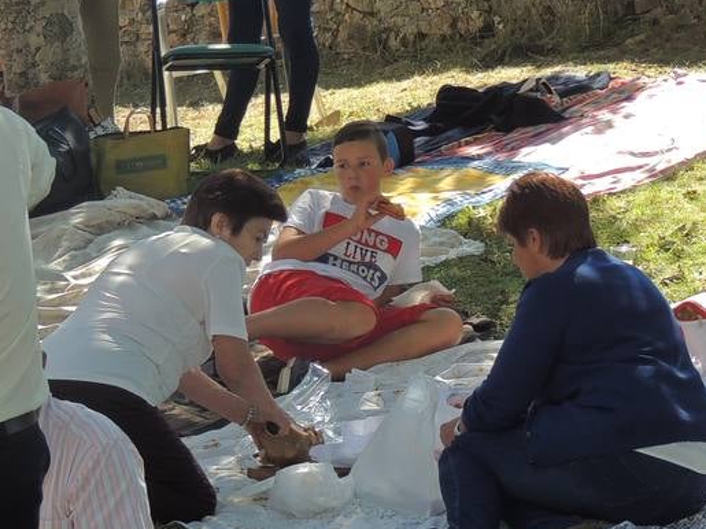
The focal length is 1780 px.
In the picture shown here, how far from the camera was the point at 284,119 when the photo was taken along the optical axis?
880 centimetres

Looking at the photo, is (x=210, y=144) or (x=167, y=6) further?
(x=167, y=6)

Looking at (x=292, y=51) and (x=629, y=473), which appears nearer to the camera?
(x=629, y=473)

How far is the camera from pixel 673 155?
26.3 feet

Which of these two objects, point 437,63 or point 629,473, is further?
point 437,63

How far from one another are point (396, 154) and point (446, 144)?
0.51 meters

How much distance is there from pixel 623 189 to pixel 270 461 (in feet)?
10.1

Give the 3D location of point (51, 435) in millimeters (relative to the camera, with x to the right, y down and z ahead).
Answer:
(-588, 333, 3464)

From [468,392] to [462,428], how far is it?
0.86m

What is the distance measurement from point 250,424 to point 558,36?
6.54 m

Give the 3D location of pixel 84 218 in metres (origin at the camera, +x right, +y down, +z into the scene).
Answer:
(-1.08, -0.18, 7.19)

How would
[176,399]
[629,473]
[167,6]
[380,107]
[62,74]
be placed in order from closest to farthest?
[629,473] < [176,399] < [62,74] < [380,107] < [167,6]

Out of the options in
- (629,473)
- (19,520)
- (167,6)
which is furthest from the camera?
(167,6)

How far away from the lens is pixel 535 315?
427cm

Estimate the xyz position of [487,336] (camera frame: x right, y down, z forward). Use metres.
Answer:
(0.47, 0.25, 6.23)

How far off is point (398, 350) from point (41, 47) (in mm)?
2577

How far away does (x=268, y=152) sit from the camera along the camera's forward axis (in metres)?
8.80

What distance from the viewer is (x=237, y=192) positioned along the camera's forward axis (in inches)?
194

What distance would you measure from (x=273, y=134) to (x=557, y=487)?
5.63 meters

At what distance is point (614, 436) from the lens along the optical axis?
4.26 meters

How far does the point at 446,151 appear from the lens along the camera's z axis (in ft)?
28.6

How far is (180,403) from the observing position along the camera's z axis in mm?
5851

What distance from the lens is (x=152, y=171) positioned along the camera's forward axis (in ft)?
26.2
